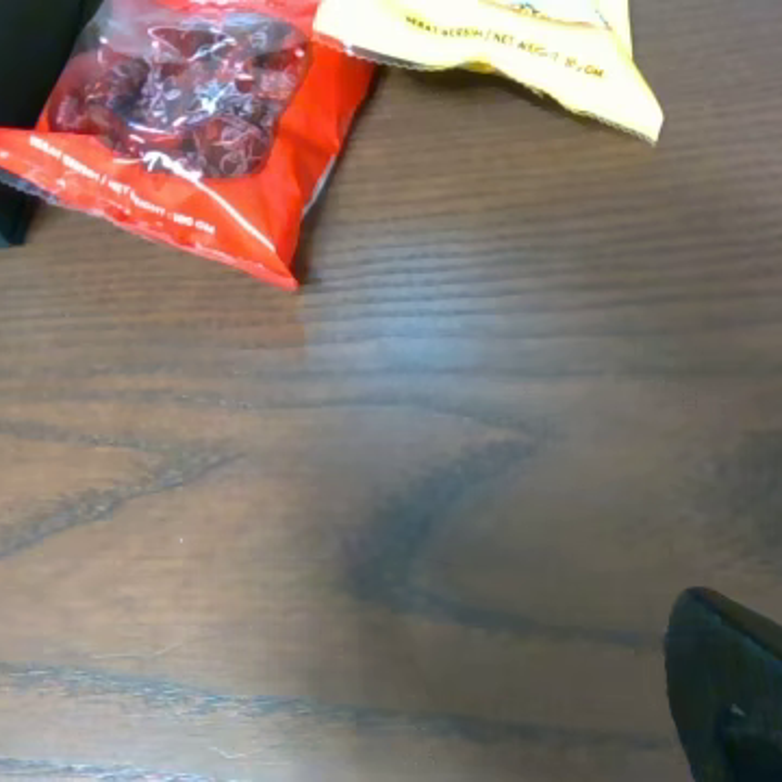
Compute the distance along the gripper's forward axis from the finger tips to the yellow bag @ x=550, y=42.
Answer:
16.2 cm from the fingertips.
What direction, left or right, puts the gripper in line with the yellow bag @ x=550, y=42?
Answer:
The yellow bag @ x=550, y=42? right.
